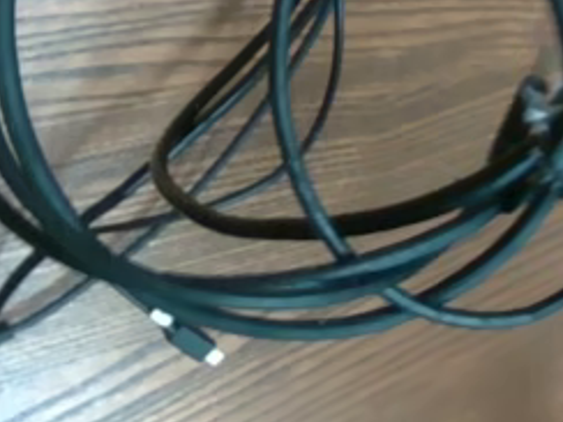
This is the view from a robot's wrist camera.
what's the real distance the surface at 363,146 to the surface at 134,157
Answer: Approximately 11.9 centimetres.
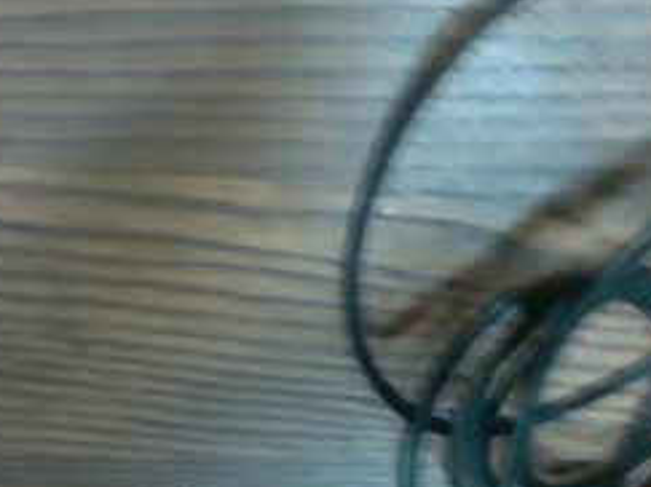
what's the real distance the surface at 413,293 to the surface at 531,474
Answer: Approximately 6.3 centimetres.
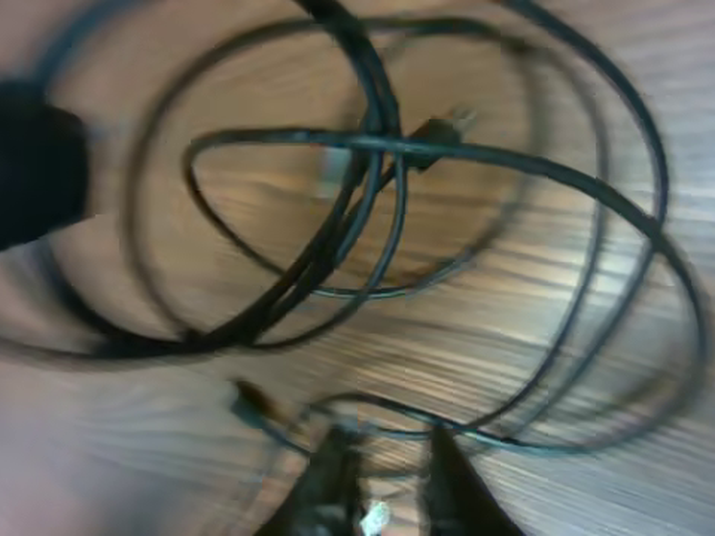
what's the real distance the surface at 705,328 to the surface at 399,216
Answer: Approximately 14.5 centimetres.
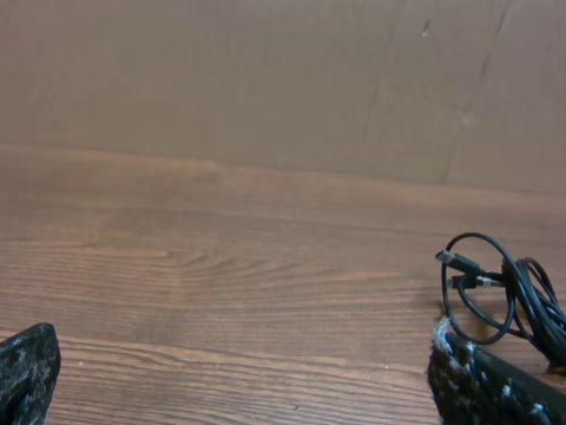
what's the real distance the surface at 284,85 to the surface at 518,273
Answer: Approximately 38.8 centimetres.
